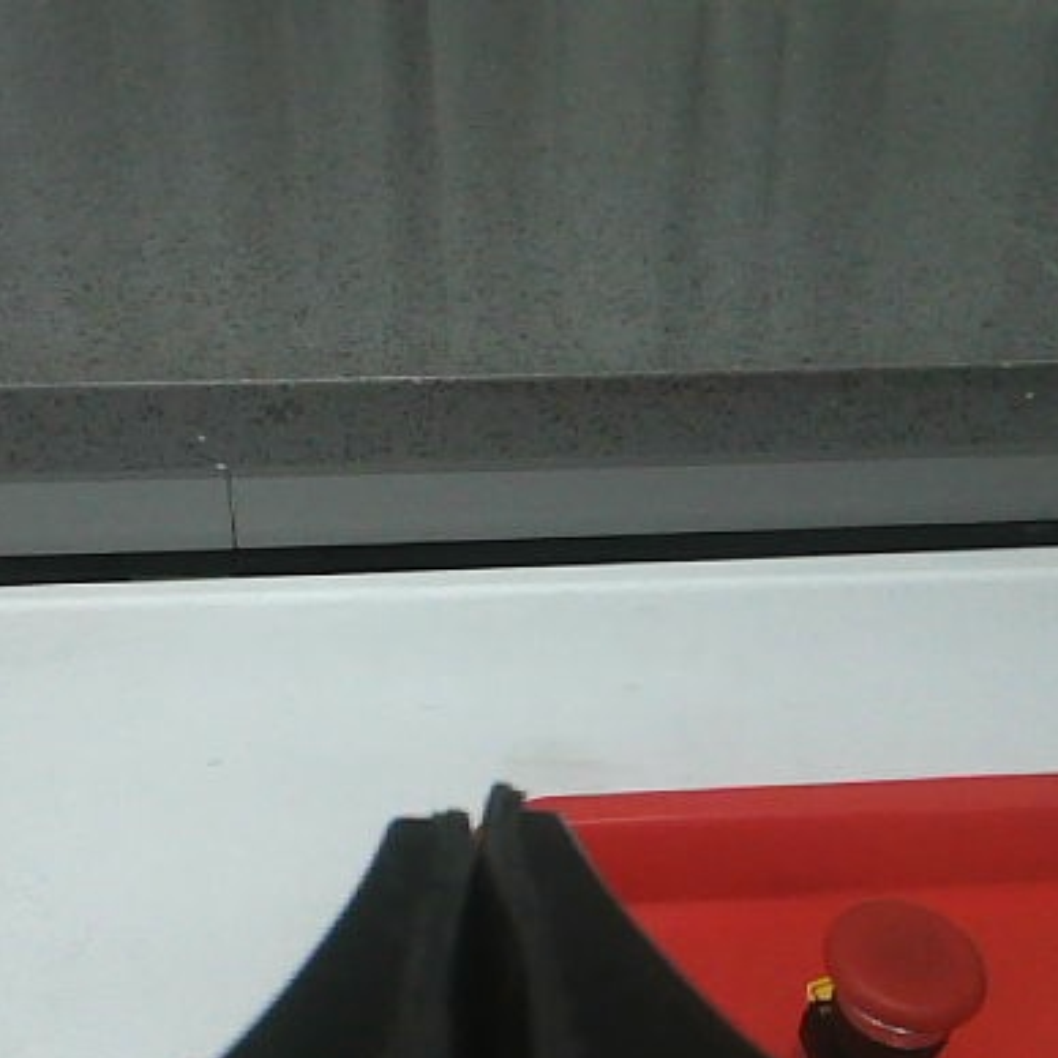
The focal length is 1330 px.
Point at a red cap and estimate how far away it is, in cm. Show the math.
Pixel: (909, 974)
Endpoints: (850, 1021), (948, 923)
Span in pixels = sqrt((948 - 850)**2 + (1021 - 923)**2) = 139 px
True span ~ 3.5 cm
Depth = focal length * true span / span in pixels = 1330 * 3.5 / 139 = 33.5 cm
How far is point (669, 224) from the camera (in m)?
0.657
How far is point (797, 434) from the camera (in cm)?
55.6
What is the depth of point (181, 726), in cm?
50.7
